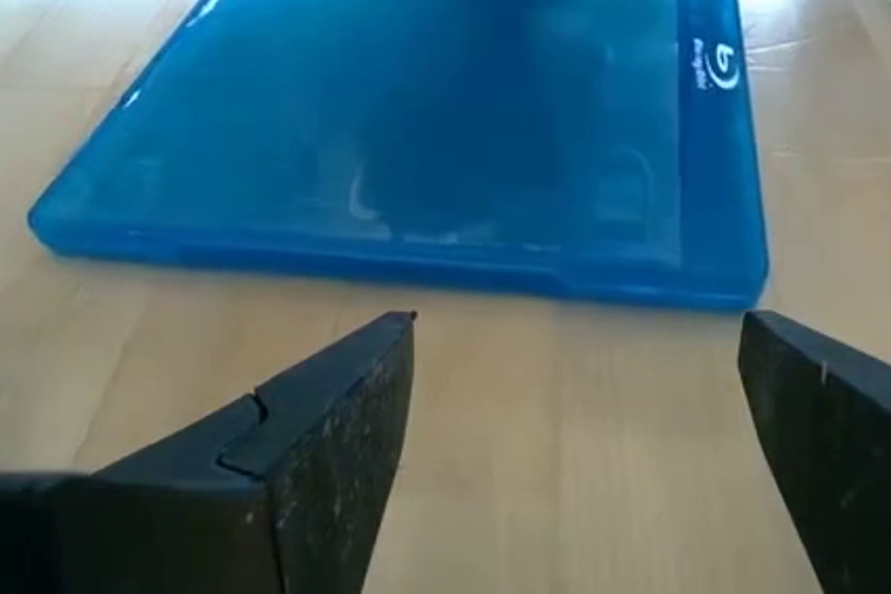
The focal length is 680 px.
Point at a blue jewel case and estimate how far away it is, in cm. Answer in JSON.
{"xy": [427, 113], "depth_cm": 18.0}
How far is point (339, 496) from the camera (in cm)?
7.6
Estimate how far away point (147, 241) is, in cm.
16.1
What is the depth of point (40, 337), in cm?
15.2
